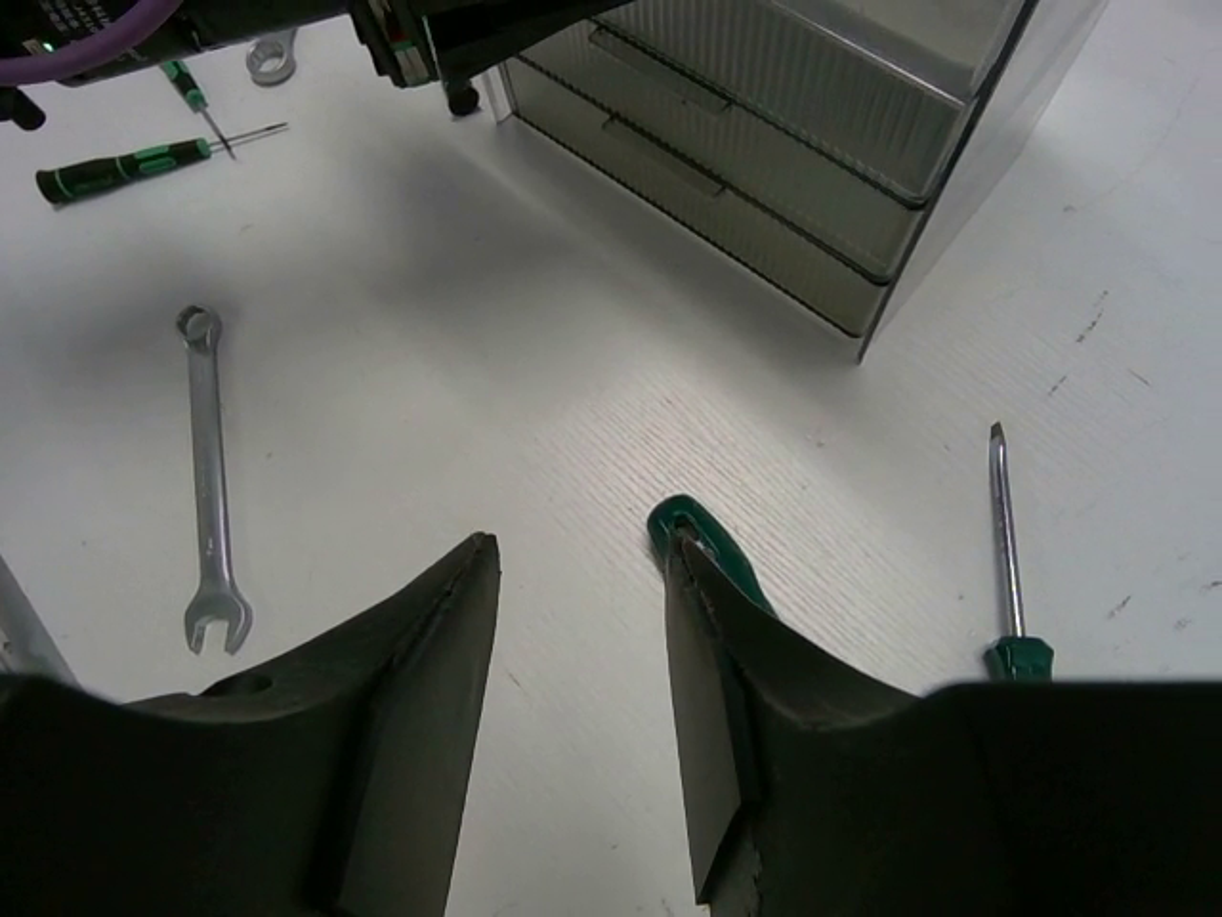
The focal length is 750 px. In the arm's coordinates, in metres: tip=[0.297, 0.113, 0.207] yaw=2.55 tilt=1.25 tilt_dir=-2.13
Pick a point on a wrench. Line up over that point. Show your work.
Wrench: pixel (218, 600)
Where the gripper would land: (630, 664)
Gap right in the image ~ -0.196 m
Gap up in the image ~ 0.028 m
Image right, in the arm's axes = (cos(yaw), sin(yaw)) = (cos(2.55), sin(2.55)) = (-0.830, 0.558)
Image up, in the arm's axes = (-sin(yaw), cos(yaw)) = (-0.558, -0.830)
Move = gap right * image right + gap up * image up = -0.196 * (-0.830, 0.558) + 0.028 * (-0.558, -0.830) = (0.147, -0.133) m
New position = tip + move = (0.297, 0.113) + (0.147, -0.133) = (0.444, -0.020) m
Length of the move = sqrt(0.147**2 + (-0.133)**2) = 0.198 m
Lined up to begin with (within 0.02 m)? 0.198 >= 0.02, so no
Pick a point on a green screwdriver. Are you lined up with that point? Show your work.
Green screwdriver: pixel (1020, 658)
Where the gripper would land: (630, 664)
Gap right in the image ~ 0.159 m
Gap up in the image ~ 0.001 m
Image right, in the arm's axes = (cos(yaw), sin(yaw)) = (cos(2.55), sin(2.55)) = (-0.830, 0.558)
Image up, in the arm's axes = (-sin(yaw), cos(yaw)) = (-0.558, -0.830)
Move = gap right * image right + gap up * image up = 0.159 * (-0.830, 0.558) + 0.001 * (-0.558, -0.830) = (-0.133, 0.088) m
New position = tip + move = (0.297, 0.113) + (-0.133, 0.088) = (0.164, 0.201) m
Length of the move = sqrt((-0.133)**2 + 0.088**2) = 0.159 m
Lined up (within 0.02 m)? 0.159 >= 0.02, so no
